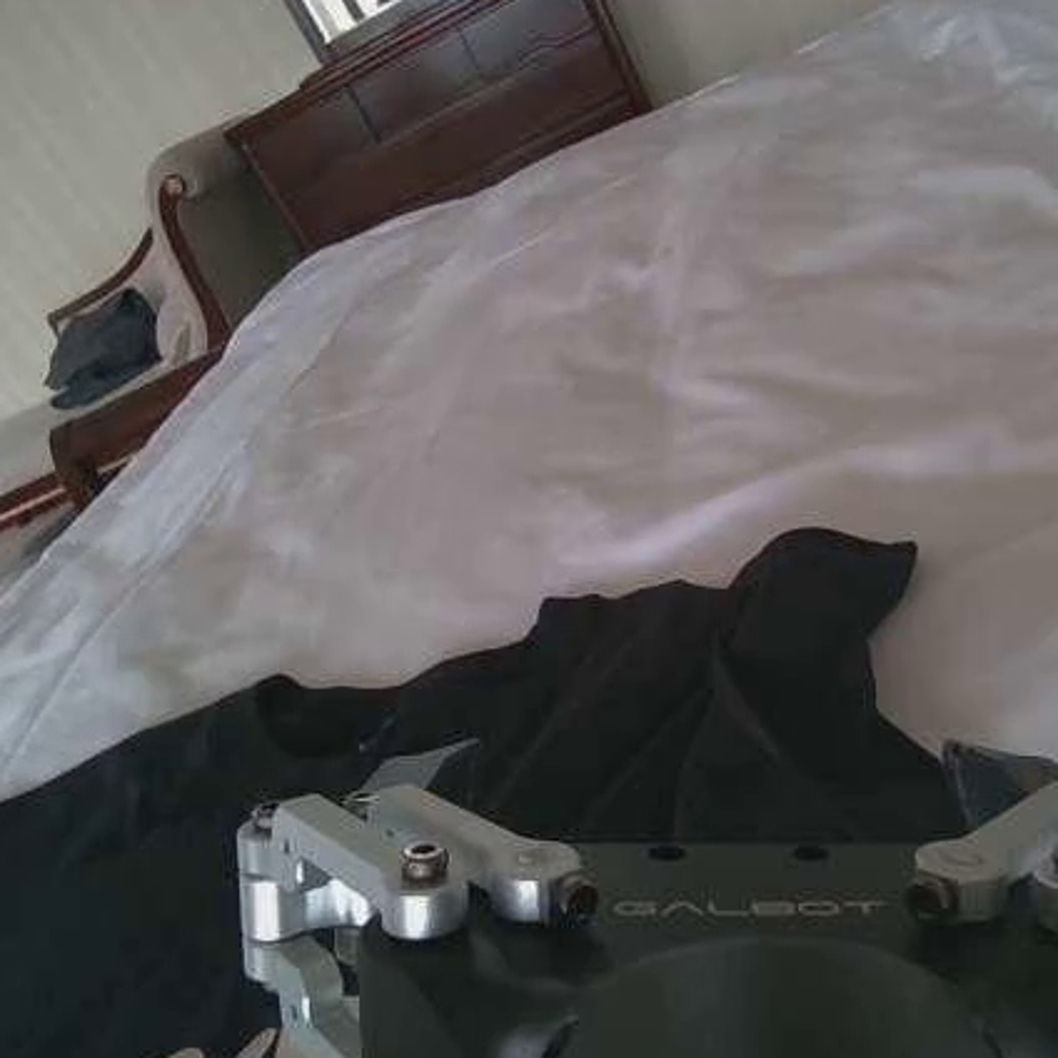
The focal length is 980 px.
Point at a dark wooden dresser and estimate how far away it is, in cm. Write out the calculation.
Position in the image: (515, 68)
Opposite edges: (264, 184), (610, 21)
Span in pixels = sqrt((610 - 264)^2 + (184 - 21)^2) = 382 px
Real span ≈ 112.3 cm
Distance from the camera = focal length * real span / span in pixels = 980 * 112.3 / 382 = 288.1 cm
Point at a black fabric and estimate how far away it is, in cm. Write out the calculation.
Position in the image: (106, 348)
Opposite edges: (45, 380), (156, 318)
Span in pixels = sqrt((156 - 45)^2 + (380 - 318)^2) = 127 px
Real span ≈ 41.8 cm
Distance from the camera = focal length * real span / span in pixels = 980 * 41.8 / 127 = 322.6 cm
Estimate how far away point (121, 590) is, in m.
0.671
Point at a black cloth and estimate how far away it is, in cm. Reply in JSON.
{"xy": [61, 929], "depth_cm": 40.2}
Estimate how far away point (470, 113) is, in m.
2.799
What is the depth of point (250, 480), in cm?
75.6
